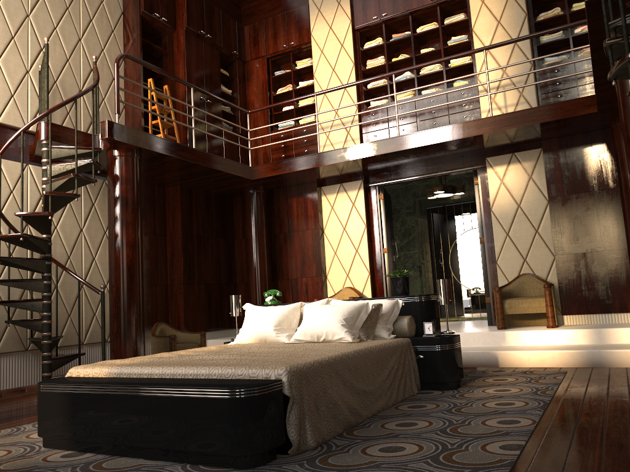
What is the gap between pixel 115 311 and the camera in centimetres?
494

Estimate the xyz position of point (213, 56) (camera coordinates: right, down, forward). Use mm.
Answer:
(-1357, -2405, 7316)

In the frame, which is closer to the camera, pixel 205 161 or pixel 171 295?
pixel 205 161

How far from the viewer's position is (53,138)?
15.8ft

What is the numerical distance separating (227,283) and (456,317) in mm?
3368

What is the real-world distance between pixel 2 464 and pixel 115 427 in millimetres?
536

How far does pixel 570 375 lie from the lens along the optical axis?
159 inches

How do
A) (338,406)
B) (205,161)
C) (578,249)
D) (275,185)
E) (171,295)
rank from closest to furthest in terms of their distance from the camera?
1. (338,406)
2. (578,249)
3. (205,161)
4. (171,295)
5. (275,185)

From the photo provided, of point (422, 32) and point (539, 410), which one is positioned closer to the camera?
point (539, 410)

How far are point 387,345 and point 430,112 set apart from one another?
3.93 meters

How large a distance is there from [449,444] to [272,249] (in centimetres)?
509

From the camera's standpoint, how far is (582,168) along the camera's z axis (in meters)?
5.53

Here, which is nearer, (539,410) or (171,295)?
(539,410)

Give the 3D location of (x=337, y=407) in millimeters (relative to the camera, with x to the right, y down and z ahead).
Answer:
(108, 830, 2634)

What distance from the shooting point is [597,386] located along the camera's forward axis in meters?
3.54

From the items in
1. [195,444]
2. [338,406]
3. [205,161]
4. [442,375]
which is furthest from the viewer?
[205,161]

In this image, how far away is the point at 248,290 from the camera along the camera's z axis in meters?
6.98

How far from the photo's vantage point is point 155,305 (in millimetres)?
6478

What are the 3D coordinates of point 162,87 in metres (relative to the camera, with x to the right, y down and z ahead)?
(-1.92, -1.87, 6.88)

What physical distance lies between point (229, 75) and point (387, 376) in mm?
5795

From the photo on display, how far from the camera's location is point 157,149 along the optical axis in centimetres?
533

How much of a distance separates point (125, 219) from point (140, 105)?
186 cm

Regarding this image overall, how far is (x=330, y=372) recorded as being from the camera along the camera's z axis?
8.75 feet
